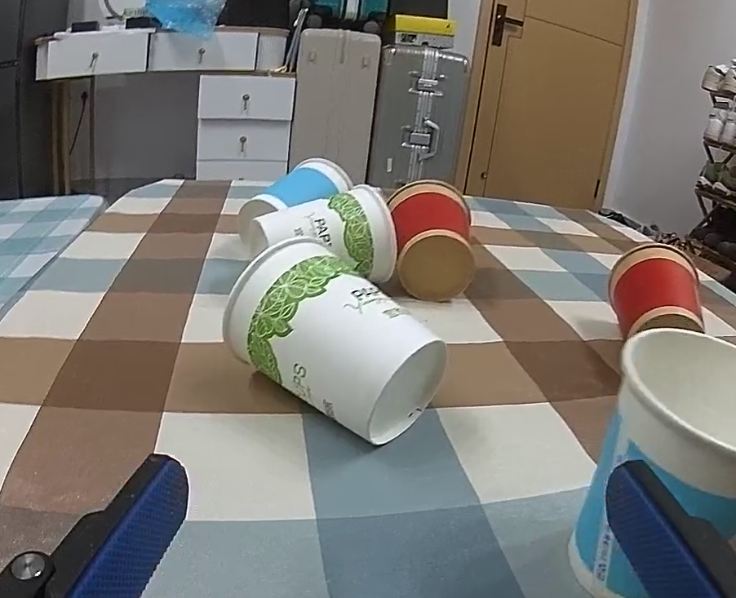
**The spot at pixel <418, 267> closer than the spot at pixel <593, 399>? Yes or no?**
No.

**From the camera, how far is the spot at pixel <6, 119>? Roughly is fine.**
1.41 m.

**Point to a blue cup, then give the depth in meters.**
<694, 463>, 0.10 m

